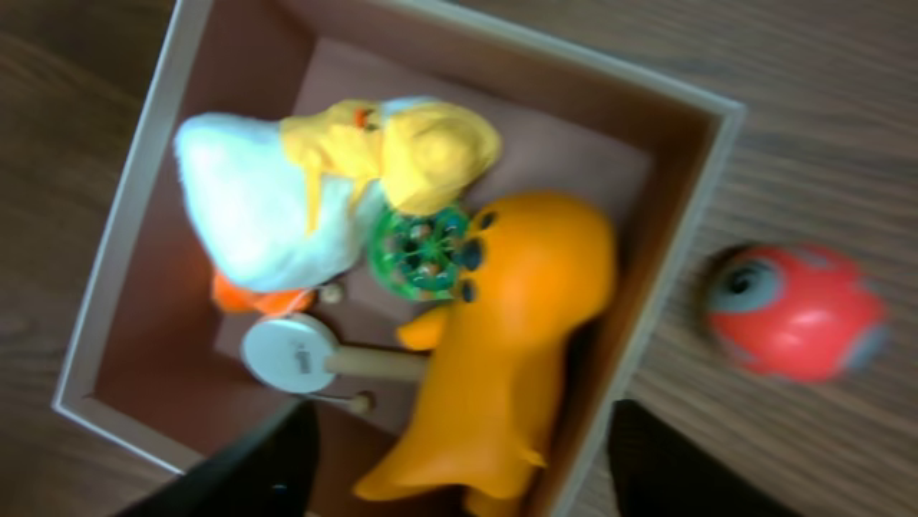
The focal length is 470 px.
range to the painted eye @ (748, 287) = 191 mm.
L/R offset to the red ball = 129 mm right.
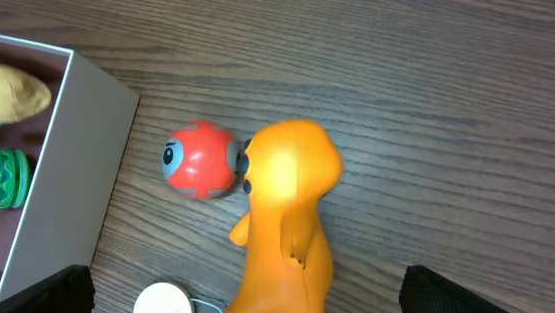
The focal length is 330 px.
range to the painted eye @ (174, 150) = 227 mm.
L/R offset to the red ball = 29 mm left.
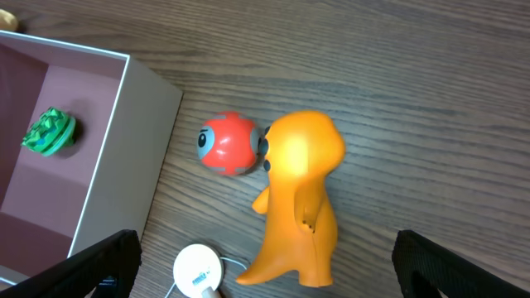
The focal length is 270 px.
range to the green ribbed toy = 275 mm.
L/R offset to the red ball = 29 mm left.
